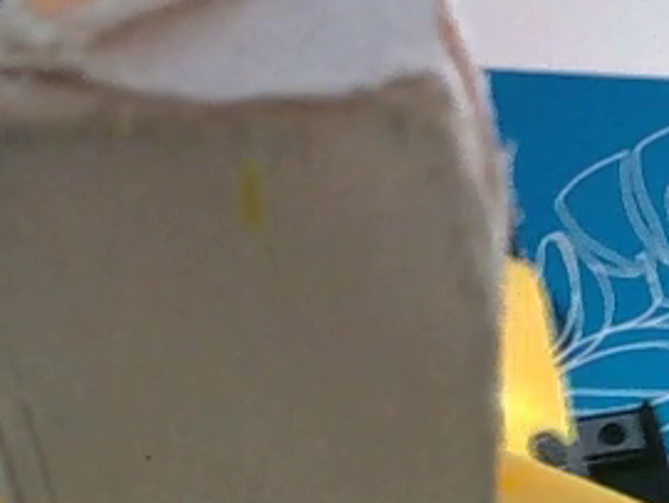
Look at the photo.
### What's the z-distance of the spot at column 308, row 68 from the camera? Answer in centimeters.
Estimated at 4.4 cm.

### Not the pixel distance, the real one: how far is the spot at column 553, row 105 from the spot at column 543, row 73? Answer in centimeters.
About 2.7 cm apart.

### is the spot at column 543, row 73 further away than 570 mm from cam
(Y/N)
Y

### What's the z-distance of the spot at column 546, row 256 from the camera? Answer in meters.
0.751 m, roughly.

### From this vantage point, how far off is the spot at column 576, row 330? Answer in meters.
Roughly 0.743 m from the viewpoint.

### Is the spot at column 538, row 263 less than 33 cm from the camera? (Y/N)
N

